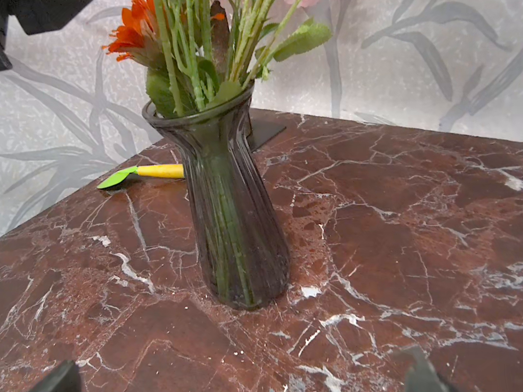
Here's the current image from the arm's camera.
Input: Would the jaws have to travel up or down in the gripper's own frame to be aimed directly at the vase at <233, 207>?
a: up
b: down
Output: b: down
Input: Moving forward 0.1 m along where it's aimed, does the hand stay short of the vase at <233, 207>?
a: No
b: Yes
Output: b: Yes
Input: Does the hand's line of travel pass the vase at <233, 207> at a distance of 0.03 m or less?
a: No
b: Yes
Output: a: No
